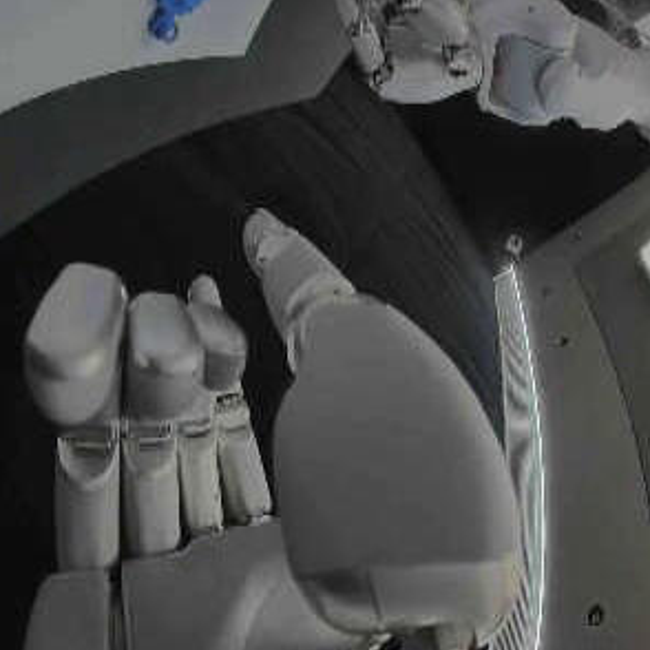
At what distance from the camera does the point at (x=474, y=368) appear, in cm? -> The camera is 160 cm from the point at (x=474, y=368).
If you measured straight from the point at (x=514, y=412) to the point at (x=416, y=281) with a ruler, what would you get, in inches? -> Approximately 47 in.
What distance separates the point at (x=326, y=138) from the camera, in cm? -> 135 cm or so.
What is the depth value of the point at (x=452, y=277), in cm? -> Roughly 179 cm from the viewpoint.
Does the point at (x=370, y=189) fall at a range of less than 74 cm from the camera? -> no
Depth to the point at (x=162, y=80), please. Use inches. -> It's about 9 in away.
